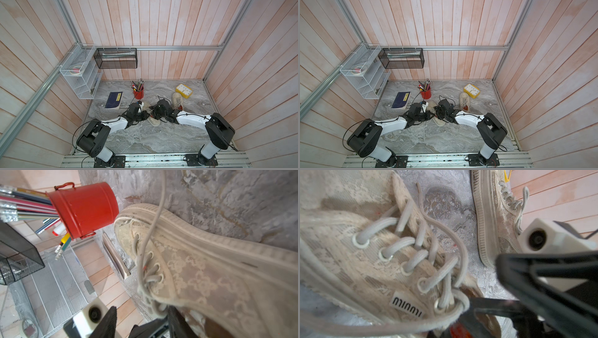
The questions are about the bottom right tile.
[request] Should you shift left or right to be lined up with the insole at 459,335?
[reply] Confirmed: right.
